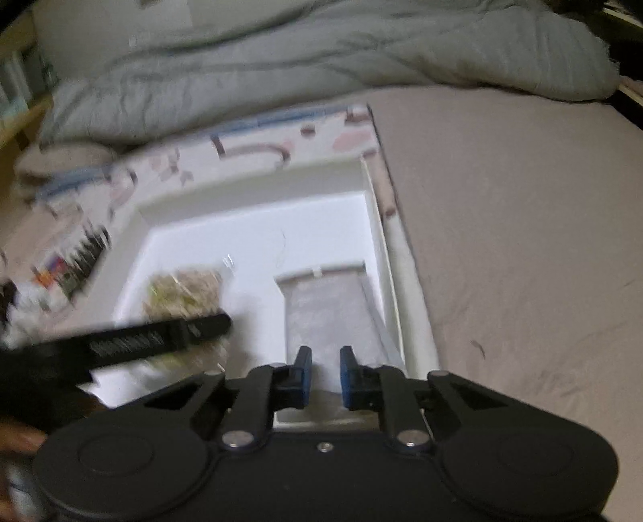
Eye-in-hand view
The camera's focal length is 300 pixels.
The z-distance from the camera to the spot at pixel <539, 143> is 381 millimeters.
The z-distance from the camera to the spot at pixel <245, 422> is 61 millimeters.
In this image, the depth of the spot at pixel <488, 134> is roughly 412 millimeters.
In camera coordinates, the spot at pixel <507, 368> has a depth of 200 millimeters.
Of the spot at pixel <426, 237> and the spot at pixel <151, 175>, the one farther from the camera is the spot at pixel <151, 175>.
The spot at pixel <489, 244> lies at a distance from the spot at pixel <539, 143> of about 298 millimeters.
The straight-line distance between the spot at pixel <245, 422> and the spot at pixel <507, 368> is 218 millimeters.
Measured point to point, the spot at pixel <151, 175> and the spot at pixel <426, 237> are 478 millimeters apart.
